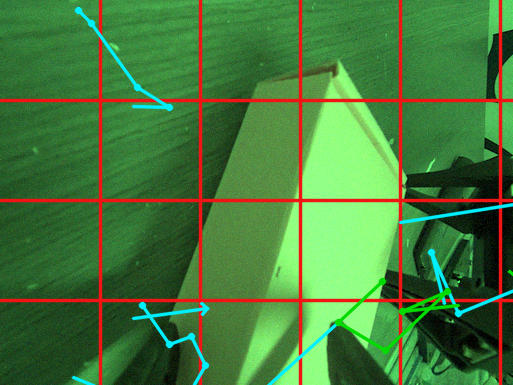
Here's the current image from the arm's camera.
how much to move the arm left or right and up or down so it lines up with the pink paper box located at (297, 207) Right 0.7 inches and up 1.6 inches
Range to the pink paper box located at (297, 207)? About 3.6 inches
